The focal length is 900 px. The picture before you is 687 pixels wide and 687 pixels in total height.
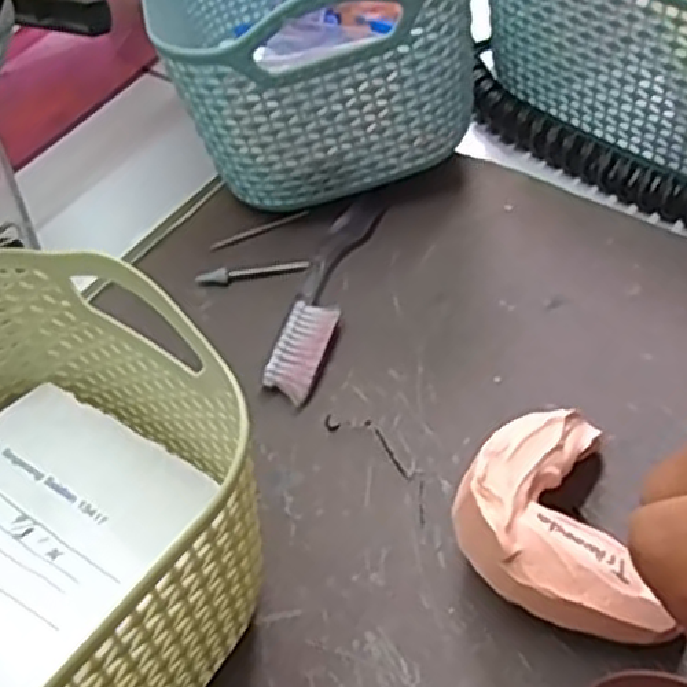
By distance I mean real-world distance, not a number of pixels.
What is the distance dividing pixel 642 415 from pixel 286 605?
0.127 meters

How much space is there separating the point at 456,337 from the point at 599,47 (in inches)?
4.85

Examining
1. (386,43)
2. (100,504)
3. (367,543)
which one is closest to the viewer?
(100,504)

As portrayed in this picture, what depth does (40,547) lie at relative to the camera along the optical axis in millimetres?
235

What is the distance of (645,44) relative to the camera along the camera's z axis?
0.321 meters

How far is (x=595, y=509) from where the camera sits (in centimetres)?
27.4

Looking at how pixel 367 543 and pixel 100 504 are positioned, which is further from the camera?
pixel 367 543

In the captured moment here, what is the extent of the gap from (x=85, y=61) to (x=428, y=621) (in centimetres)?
29.1

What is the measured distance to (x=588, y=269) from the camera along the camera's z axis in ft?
1.094

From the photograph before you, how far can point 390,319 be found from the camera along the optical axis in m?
0.325

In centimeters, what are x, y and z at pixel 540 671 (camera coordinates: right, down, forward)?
(5.2, 8.7, 24.6)

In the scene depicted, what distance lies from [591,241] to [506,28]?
9.9cm

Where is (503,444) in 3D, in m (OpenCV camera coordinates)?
(0.044, 0.028, 0.254)

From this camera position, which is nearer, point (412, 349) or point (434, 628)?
point (434, 628)

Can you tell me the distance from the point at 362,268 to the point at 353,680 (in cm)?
15.1

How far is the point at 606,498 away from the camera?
0.909ft

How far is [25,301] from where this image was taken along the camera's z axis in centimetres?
25.4

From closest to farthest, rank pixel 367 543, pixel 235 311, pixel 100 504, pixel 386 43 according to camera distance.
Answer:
pixel 100 504 < pixel 367 543 < pixel 386 43 < pixel 235 311

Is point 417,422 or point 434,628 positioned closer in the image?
point 434,628

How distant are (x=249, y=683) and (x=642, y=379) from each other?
15.7 cm

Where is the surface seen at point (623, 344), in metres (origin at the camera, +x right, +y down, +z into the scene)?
(0.095, 0.000, 0.313)

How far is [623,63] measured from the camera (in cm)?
33.4

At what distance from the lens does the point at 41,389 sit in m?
0.272
